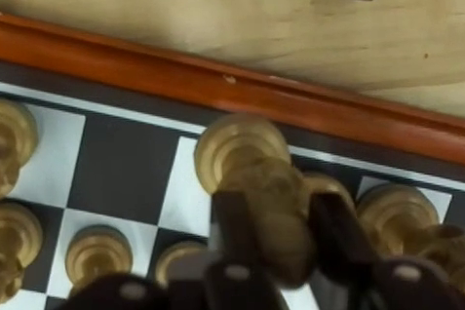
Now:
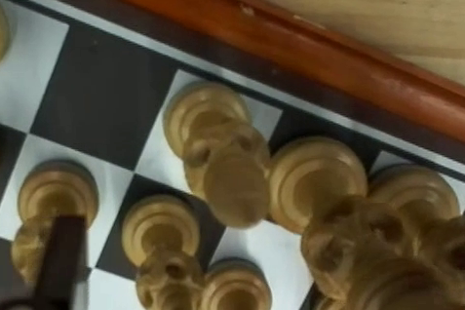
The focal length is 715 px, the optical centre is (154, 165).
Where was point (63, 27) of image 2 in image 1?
[81, 118]
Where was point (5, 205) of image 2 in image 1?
[55, 269]
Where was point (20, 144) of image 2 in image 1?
[60, 218]
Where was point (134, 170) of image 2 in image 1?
[157, 224]
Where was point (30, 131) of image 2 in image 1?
[67, 205]
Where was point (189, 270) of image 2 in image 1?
hidden
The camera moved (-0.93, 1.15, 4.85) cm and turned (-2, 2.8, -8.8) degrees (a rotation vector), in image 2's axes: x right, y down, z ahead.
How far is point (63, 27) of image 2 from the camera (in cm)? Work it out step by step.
Same point in image 1: (81, 118)
Lens distortion: small
With the camera's turn undone = (81, 118) rotated by (2, -2.8, 8.8) degrees = (55, 79)
Disparity in y = 79 − 27 = 52 px
Pixels from centre = 79 − 165 = -86 px
Depth = (focal length × move down − pixels from centre × move ahead) ÷ disparity = (715 × 1.15 − (-86) × 4.85) ÷ 52 = (822.25 − (-417.1)) ÷ 52 = 1239.35 ÷ 52 = 23.8 cm
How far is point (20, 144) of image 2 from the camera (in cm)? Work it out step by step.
Same point in image 1: (60, 218)
Lens distortion: small
With the camera's turn undone = (60, 218) rotated by (2, -2.8, 8.8) degrees = (19, 176)
Disparity in y = 176 − 144 = 32 px
Pixels from centre = 176 − 165 = 11 px
Depth = (focal length × move down − pixels from centre × move ahead) ÷ disparity = (715 × 1.15 − 11 × 4.85) ÷ 32 = (822.25 − 53.35) ÷ 32 = 768.9 ÷ 32 = 24.0 cm
